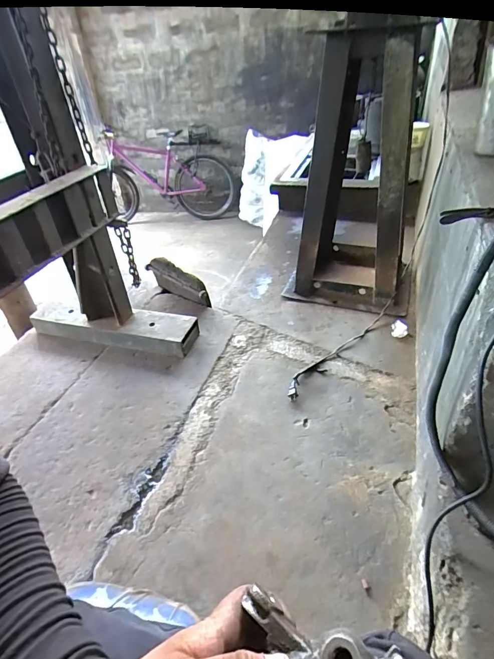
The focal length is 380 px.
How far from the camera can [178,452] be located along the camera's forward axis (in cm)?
89.9

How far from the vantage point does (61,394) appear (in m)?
1.07

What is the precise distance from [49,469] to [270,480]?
0.52m

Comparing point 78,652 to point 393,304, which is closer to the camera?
point 78,652

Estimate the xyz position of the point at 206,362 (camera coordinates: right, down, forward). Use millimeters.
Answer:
(-121, 100, 1131)

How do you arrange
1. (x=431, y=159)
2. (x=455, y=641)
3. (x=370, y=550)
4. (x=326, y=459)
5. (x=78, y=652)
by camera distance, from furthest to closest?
1. (x=431, y=159)
2. (x=326, y=459)
3. (x=370, y=550)
4. (x=455, y=641)
5. (x=78, y=652)

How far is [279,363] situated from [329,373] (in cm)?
14.6

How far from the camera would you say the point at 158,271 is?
1.40m

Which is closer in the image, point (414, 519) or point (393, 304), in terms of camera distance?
point (414, 519)

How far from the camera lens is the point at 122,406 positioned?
101.9cm

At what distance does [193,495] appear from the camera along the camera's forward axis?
801 mm

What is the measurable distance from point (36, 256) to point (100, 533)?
585mm

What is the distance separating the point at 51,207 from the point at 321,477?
0.82 metres

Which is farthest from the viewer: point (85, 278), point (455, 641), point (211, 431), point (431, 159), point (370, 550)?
point (431, 159)

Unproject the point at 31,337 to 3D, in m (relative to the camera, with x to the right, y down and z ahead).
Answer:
(-0.766, 0.029, 1.341)

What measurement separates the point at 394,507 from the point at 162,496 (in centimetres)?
47.8

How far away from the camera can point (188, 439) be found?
0.93m

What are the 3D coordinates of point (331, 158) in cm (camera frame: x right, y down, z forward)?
(24.6, -49.7, 109.9)

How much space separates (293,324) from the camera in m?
1.24

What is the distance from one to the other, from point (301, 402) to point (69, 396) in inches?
25.59

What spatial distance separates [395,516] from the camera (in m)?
0.73

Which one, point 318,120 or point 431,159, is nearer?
point 318,120

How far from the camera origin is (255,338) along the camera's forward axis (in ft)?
3.93
